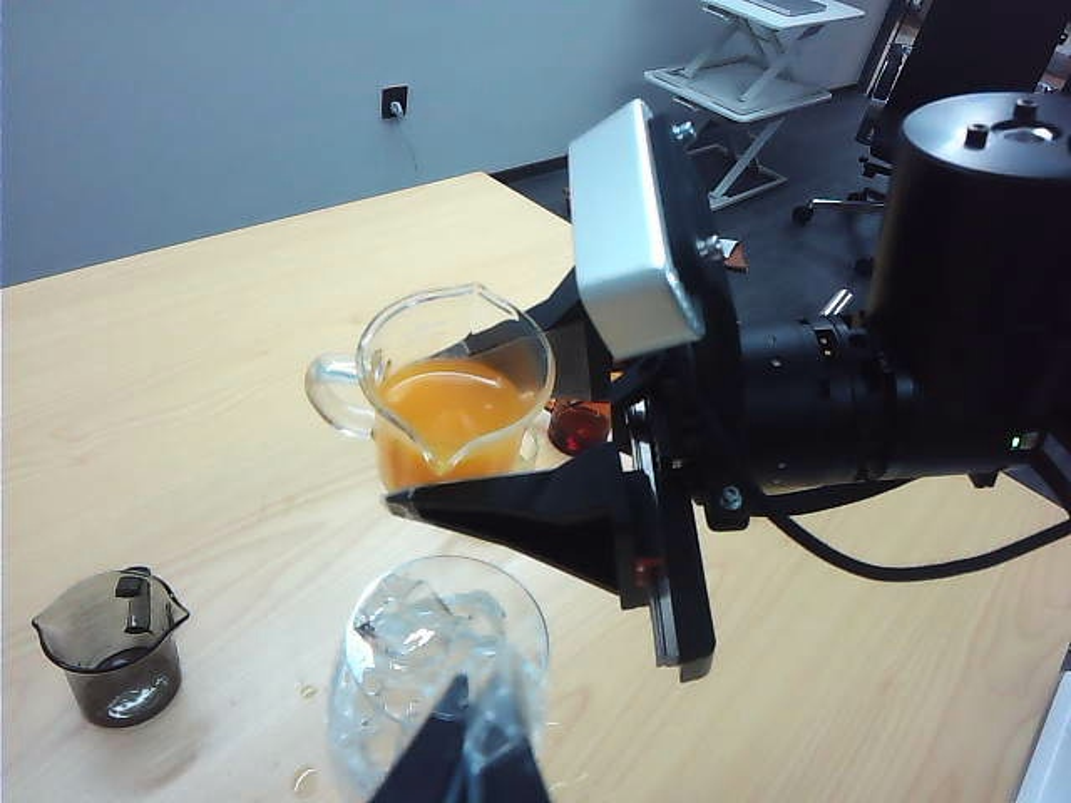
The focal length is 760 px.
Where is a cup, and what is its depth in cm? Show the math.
Pixel: (452, 367)
Opposite edges: (313, 404), (553, 368)
Size in the image = sqrt((553 - 313)^2 + (404 - 368)^2) = 243 px
Physical size ≈ 8.1 cm
Distance from the camera = focal length * physical size / size in the image = 760 * 8.1 / 243 = 25.3 cm
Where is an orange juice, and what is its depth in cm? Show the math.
Pixel: (452, 402)
Opposite edges: (377, 429), (529, 406)
Size in the image = sqrt((529 - 377)^2 + (429 - 406)^2) = 154 px
Physical size ≈ 4.8 cm
Distance from the camera = focal length * physical size / size in the image = 760 * 4.8 / 154 = 23.7 cm
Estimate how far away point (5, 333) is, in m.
0.608
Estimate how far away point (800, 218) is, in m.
3.072
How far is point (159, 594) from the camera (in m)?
0.395
